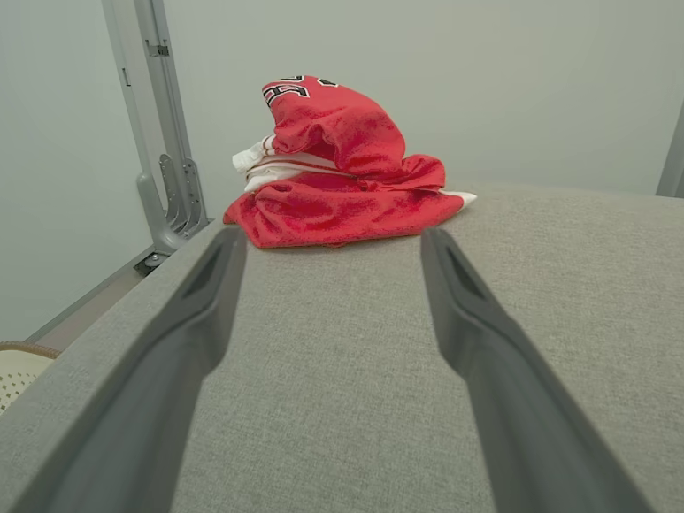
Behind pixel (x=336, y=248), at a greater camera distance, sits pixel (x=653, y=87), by 20.6 centimetres.
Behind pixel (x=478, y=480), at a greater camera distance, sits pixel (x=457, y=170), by 50.9 centimetres.
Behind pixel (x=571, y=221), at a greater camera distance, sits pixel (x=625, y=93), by 19.6 centimetres.
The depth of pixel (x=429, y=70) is 65.6 centimetres.
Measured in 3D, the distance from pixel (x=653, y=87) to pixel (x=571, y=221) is 34.9 centimetres.
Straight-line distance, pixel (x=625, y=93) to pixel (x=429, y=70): 27.5 centimetres.
